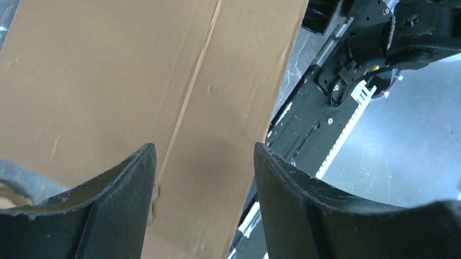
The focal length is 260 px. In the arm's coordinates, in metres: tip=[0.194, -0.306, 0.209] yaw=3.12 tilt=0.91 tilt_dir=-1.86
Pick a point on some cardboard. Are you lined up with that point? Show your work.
Cardboard: at (145, 55)
Spot straight below the gripper: (191, 141)
Gap right in the picture ≈ -0.027 m
Gap up in the picture ≈ 0.060 m
Picture right, in the arm's axes = (cos(yaw), sin(yaw)) = (cos(3.12), sin(3.12)) = (-1.000, 0.022)
Picture up, in the arm's axes = (-sin(yaw), cos(yaw)) = (-0.022, -1.000)
Move = gap right * picture right + gap up * picture up = -0.027 * (-1.000, 0.022) + 0.060 * (-0.022, -1.000) = (0.026, -0.061) m
Goal = tip + move = (0.194, -0.306) + (0.026, -0.061) = (0.220, -0.367) m
Distance to move = sqrt(0.026^2 + (-0.061)^2) = 0.066 m
Lined up (within 0.02 m)? 0.066 >= 0.02, so no
